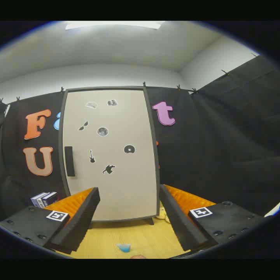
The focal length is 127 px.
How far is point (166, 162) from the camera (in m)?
1.06
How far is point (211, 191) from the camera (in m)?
0.97
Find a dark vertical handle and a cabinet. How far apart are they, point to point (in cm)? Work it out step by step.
Dark vertical handle: at (69, 161), depth ≈ 46.8 cm
Cabinet: at (110, 155), depth ≈ 51.1 cm
Difference across the image ≈ 16.3 cm
Depth difference = 51.1 - 46.8 = 4.3 cm
Distance = √(difference across the image² + depth difference²) = √(16.3² + 4.3²) = 16.9 cm
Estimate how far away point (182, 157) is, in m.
1.07
